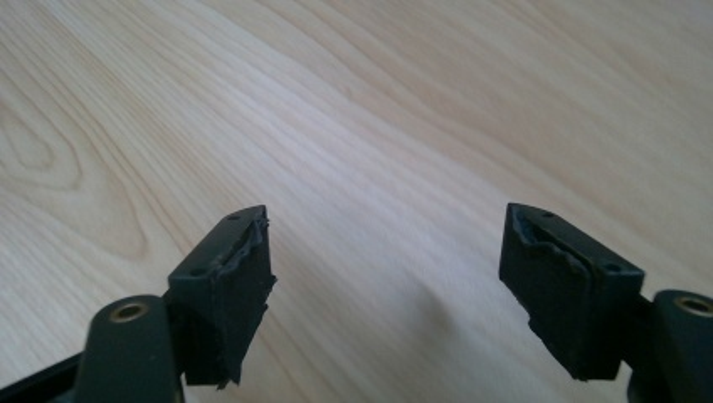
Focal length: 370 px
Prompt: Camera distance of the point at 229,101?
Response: From the lens, the point at 229,101 is about 0.152m away.

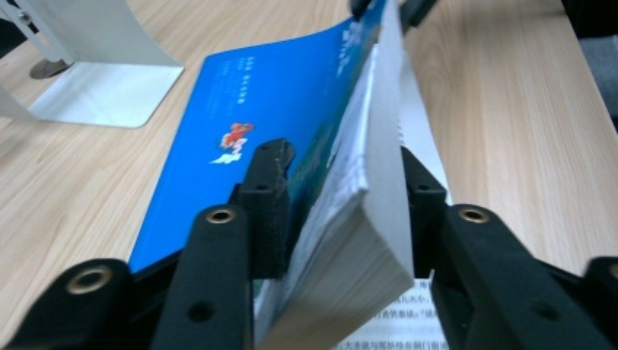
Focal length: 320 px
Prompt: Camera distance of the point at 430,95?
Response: From the lens, the point at 430,95 is about 0.250m away.

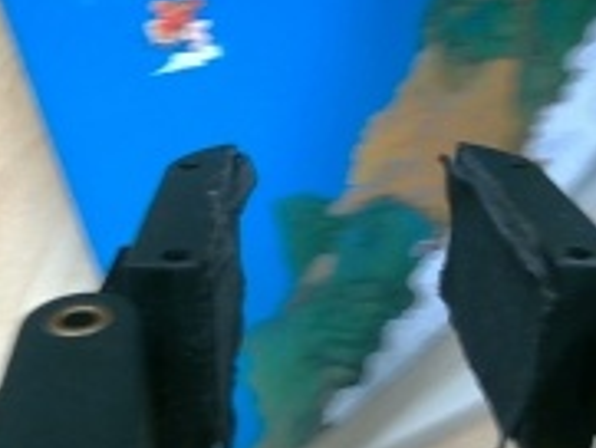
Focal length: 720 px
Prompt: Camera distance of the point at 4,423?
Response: From the lens, the point at 4,423 is about 0.061m away.

